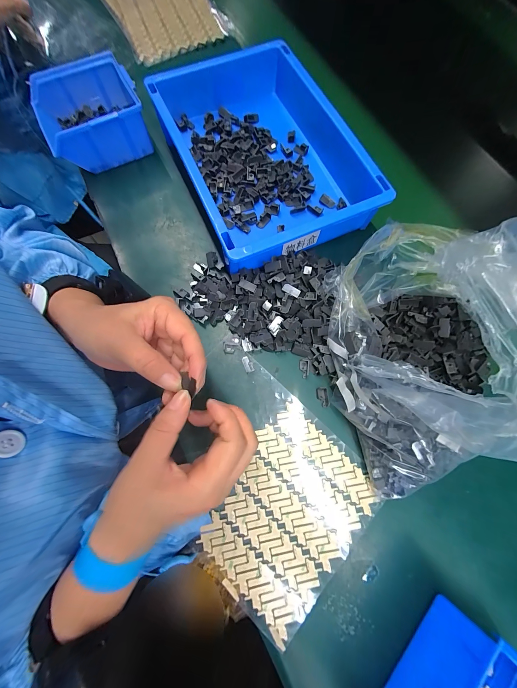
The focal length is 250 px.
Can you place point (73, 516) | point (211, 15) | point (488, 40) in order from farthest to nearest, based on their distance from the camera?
point (488, 40)
point (211, 15)
point (73, 516)

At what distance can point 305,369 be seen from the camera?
1.002ft

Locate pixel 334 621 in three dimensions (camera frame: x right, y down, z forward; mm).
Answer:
(72, 266, 242)

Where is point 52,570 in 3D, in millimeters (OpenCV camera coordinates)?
(-146, 160, 178)

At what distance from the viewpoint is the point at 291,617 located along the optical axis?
0.239m

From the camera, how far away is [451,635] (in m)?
0.210

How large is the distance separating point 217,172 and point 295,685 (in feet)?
1.867

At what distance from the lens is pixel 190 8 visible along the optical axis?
44.9cm

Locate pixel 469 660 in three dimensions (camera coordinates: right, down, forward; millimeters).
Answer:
(157, 236, 188)

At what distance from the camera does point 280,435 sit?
28.5 cm

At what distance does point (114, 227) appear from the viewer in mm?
353

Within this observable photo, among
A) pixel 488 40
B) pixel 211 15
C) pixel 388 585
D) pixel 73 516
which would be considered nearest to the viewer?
pixel 73 516

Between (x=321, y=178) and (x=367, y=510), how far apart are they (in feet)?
1.403

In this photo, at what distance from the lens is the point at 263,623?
0.234m

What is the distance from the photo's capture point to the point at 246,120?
37.7cm

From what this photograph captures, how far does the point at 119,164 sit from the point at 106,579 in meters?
0.474

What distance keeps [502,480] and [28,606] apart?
0.418m

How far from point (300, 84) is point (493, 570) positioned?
0.613 metres

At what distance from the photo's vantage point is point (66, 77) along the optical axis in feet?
1.097

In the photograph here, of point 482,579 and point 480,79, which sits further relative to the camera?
point 480,79

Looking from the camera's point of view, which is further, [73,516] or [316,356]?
[316,356]

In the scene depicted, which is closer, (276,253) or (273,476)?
(273,476)

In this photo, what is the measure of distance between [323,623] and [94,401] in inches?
11.99
